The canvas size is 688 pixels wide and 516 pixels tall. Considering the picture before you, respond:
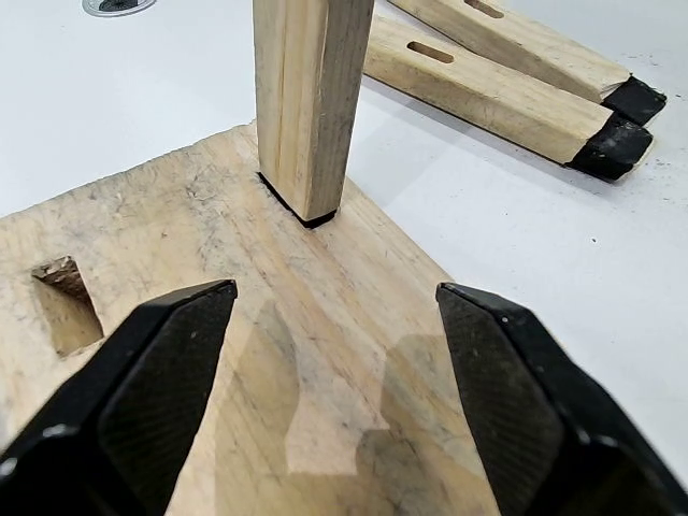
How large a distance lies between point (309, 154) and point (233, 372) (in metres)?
0.082

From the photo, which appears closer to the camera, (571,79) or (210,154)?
(210,154)

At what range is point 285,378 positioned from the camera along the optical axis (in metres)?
0.110

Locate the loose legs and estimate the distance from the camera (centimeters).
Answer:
(495, 103), 18.7 centimeters

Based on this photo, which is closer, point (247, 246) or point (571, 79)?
point (247, 246)

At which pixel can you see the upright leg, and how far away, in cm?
[305,97], 10.9 cm

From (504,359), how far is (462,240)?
4.28 inches

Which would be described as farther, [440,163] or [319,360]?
[440,163]

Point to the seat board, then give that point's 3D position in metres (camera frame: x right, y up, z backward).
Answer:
(324, 324), at (-0.008, -0.018, -0.120)

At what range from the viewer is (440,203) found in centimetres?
17.4

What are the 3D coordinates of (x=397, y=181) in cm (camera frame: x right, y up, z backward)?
(2.9, 5.2, -18.0)

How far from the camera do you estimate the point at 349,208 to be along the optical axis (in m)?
0.145

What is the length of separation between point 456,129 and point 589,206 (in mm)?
87

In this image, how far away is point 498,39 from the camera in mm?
221

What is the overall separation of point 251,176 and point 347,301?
7.4cm

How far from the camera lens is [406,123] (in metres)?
0.202

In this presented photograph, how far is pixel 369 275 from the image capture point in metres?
0.130

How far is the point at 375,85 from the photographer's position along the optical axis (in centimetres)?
21.8

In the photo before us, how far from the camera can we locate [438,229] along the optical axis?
0.543ft

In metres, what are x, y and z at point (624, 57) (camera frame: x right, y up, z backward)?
(0.223, 0.174, -0.256)
